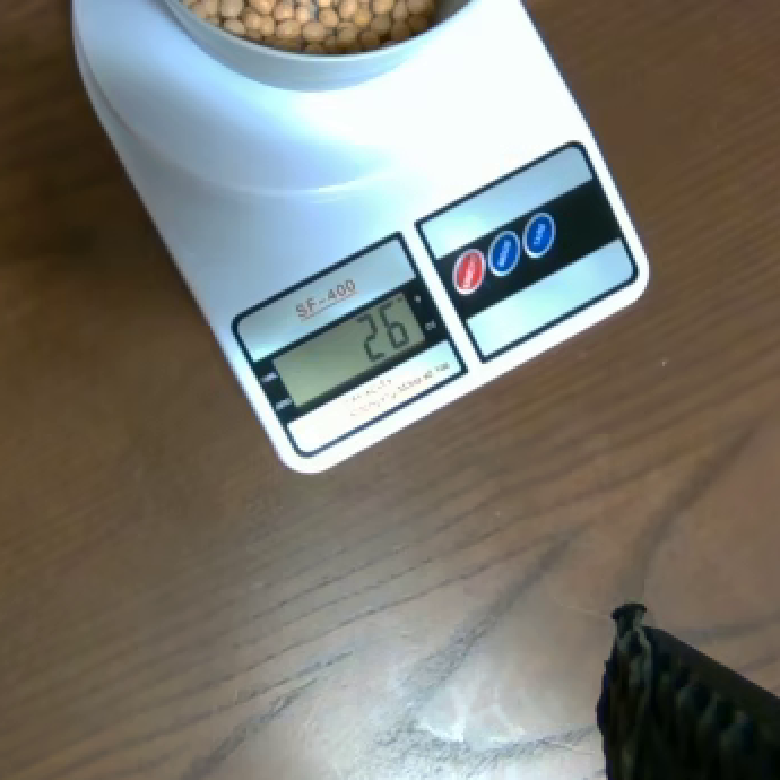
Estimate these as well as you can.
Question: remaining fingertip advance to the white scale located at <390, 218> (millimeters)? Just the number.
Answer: 187

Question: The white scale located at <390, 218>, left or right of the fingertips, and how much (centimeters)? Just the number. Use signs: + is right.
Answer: 3.5

